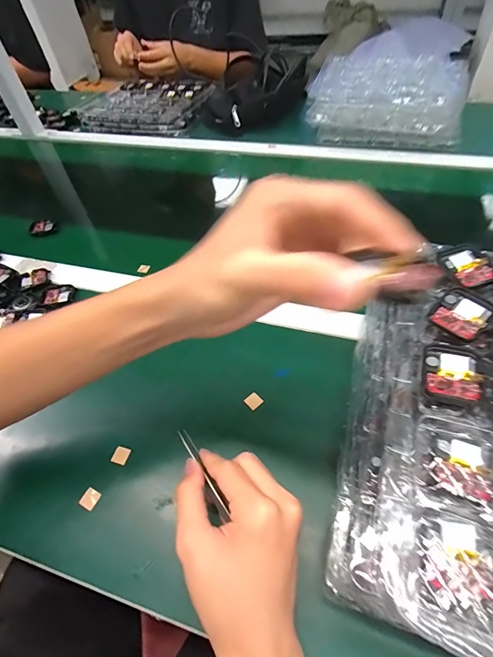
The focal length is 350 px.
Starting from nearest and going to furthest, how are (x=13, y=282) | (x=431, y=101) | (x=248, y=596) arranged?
1. (x=248, y=596)
2. (x=13, y=282)
3. (x=431, y=101)

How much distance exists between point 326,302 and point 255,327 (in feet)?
0.886

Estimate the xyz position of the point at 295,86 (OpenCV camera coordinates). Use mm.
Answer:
(110, -541, 781)

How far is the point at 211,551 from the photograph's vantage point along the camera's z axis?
0.231 m

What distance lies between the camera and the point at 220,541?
0.766ft

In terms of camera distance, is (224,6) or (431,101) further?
(224,6)

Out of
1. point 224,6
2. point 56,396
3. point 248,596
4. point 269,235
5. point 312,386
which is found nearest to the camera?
point 269,235

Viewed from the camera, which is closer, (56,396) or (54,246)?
(56,396)

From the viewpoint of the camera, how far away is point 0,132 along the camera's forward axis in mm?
922

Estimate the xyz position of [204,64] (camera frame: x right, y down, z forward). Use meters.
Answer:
(-0.122, -0.764, 1.019)

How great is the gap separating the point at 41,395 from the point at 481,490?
30.1 cm

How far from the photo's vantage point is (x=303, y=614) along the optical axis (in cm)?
26.2

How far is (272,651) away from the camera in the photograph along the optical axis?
21.2 cm

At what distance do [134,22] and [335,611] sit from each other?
1.436 m

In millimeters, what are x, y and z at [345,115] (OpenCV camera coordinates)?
(194, -416, 680)

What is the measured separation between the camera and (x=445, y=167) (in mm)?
704

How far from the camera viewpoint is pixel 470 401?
0.214 m

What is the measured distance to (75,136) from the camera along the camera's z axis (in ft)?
2.844

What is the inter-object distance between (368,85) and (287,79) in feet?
0.598

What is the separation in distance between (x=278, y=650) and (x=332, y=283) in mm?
234

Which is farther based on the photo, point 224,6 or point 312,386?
point 224,6

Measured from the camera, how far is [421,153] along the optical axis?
697 millimetres

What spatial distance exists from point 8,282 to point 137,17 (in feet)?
3.290
